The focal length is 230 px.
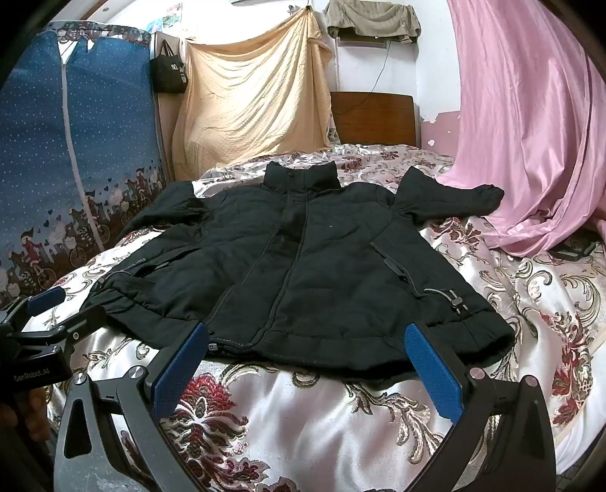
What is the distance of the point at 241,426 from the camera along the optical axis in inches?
4.64

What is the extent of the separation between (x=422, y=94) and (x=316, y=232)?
1.910 m

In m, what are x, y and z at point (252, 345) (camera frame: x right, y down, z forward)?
(-0.039, 0.066, 0.159)

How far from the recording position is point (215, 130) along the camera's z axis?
1328mm

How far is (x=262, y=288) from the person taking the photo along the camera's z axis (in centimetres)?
26.5

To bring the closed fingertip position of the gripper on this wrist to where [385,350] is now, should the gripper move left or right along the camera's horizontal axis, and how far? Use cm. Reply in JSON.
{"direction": "right", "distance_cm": 5.9}

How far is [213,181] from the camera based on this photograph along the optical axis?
90.0cm

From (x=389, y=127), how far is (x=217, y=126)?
1361mm

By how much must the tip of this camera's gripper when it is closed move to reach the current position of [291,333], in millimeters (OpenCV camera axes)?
(-12, 27, 54)

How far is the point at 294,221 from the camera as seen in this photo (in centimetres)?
48.7

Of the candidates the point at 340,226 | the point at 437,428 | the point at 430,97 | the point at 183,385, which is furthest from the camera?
the point at 430,97

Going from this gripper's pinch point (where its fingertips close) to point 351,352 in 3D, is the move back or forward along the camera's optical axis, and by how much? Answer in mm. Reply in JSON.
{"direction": "forward", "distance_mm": 29}

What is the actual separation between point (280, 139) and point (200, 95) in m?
0.786

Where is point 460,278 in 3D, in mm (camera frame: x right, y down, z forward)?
(179, 26, 225)

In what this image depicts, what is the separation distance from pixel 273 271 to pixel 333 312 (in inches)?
4.99

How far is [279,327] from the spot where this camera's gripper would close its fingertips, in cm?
7.3

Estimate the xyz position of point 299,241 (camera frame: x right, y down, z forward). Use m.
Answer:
(-0.010, -0.026, 0.431)

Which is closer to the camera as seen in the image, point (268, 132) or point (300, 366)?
point (300, 366)

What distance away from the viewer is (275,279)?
29.6 centimetres

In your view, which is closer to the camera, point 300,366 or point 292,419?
point 292,419

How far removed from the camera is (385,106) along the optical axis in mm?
1581

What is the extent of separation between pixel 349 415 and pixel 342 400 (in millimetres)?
13

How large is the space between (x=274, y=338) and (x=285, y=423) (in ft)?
0.219

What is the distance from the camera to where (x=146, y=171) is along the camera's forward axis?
1.057 m

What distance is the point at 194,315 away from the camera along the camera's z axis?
0.198 m

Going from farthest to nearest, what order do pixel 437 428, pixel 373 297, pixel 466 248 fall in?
pixel 466 248 > pixel 373 297 > pixel 437 428

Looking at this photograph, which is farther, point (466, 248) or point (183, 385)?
point (466, 248)
